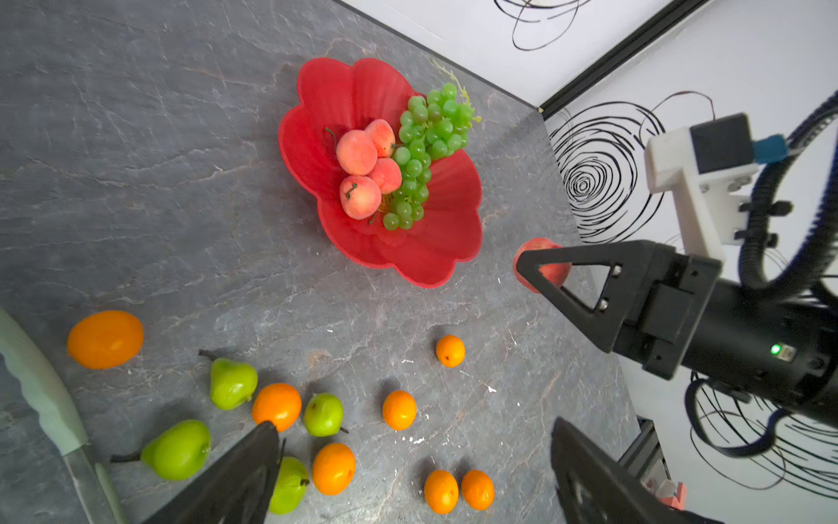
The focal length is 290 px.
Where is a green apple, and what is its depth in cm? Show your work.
Location: (324, 410)
Edge pixels: (304, 415), (343, 415)
Apparent span = 343 − 304 = 39 px
Actual span ≈ 3.0 cm
Depth = focal length × actual span ÷ apparent span = 290 × 3.0 ÷ 39 = 22.3 cm
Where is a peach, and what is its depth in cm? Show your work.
Location: (356, 148)
Edge pixels: (339, 162), (373, 144)
Apparent span = √((373 − 339)² + (162 − 144)²) = 38 px
Actual span ≈ 3.9 cm
Depth = focal length × actual span ÷ apparent span = 290 × 3.9 ÷ 38 = 29.8 cm
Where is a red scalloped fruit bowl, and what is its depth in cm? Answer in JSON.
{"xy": [347, 95], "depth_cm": 32.9}
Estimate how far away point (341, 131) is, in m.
0.34
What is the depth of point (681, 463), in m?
0.60
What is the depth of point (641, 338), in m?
0.18
